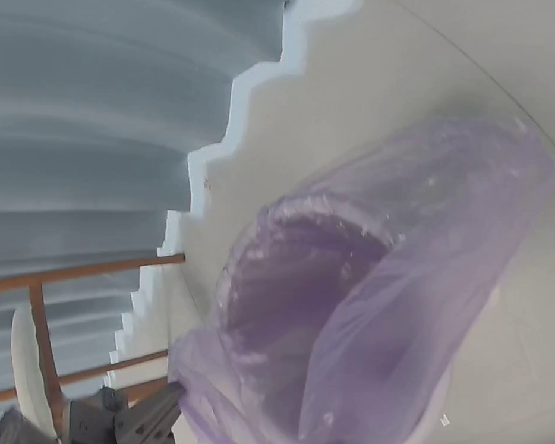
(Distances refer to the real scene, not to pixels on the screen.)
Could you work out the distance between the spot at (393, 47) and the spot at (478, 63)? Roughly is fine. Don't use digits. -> fourteen centimetres
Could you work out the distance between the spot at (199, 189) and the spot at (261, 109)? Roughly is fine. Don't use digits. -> twenty-eight centimetres
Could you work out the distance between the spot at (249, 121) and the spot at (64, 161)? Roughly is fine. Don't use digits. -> forty centimetres
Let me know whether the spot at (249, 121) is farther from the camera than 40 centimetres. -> yes
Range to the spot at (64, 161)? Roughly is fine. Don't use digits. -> sixty-one centimetres
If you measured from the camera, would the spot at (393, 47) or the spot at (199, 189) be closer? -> the spot at (393, 47)
